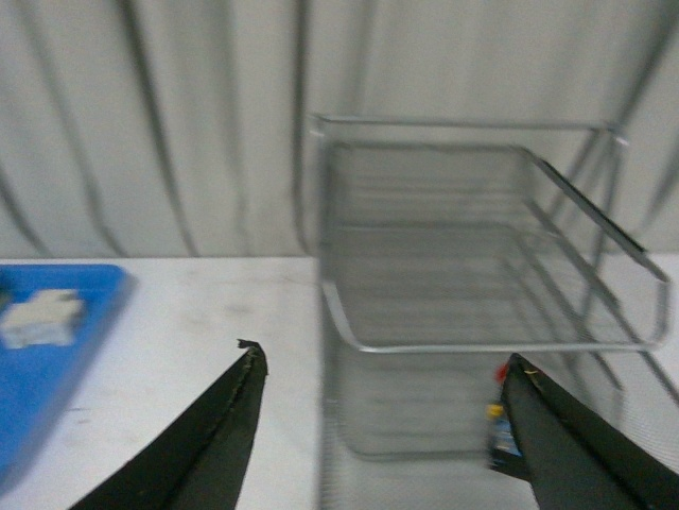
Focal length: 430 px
[request] Are the camera and the point at (422, 50) separated by more than 70 cm? True or false?
[reply] False.
[request] What's the range from the camera to the point at (172, 285)? Give it in centimetres.
[reply] I'd say 60.4 cm.
[request] closer one? the point at (430, 475) / the point at (17, 354)
[reply] The closer one is the point at (430, 475).
